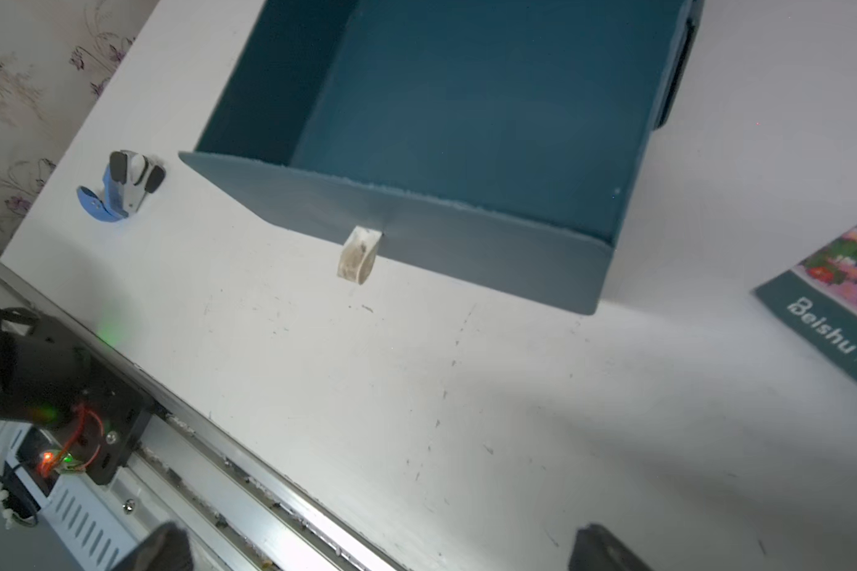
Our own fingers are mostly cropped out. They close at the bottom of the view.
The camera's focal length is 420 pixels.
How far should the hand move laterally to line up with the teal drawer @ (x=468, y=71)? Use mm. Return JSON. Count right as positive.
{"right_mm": 49}
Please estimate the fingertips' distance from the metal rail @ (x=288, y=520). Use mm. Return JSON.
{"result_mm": 189}
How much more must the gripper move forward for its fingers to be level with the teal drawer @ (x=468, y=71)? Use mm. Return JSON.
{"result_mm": 179}
